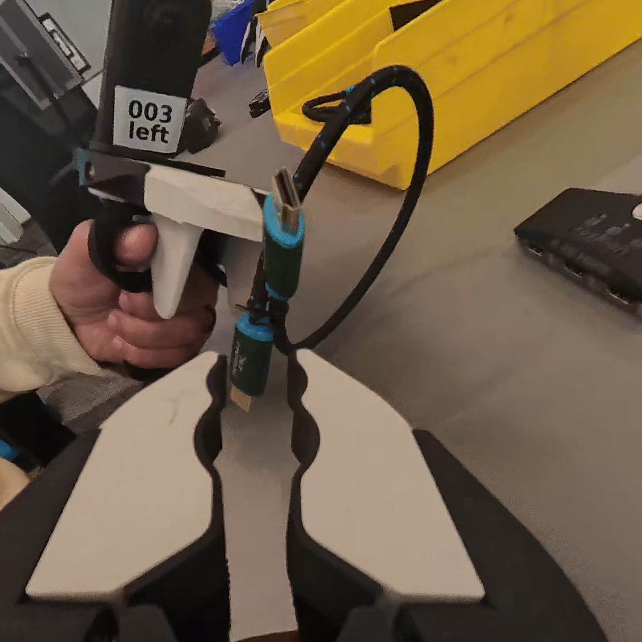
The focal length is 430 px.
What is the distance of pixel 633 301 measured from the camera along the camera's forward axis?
205 millimetres

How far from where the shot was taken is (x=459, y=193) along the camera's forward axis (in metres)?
0.344

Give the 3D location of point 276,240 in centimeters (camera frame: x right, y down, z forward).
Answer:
(-1.4, -2.1, 12.2)

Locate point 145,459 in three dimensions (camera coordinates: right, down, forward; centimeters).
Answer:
(-3.6, 2.8, 7.8)

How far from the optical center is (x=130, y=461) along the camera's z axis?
7.7 centimetres

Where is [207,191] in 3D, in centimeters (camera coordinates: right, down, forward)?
(-4.3, -4.5, 16.0)

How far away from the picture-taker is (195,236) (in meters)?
0.167

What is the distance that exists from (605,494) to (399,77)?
0.160 m

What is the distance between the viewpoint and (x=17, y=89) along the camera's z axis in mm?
2161

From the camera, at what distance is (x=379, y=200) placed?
1.252 feet

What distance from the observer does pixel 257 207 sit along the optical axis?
0.508 feet

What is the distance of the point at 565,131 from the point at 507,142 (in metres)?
0.036

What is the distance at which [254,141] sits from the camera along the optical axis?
666 millimetres

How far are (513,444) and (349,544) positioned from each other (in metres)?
0.137

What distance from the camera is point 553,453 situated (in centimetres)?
17.4
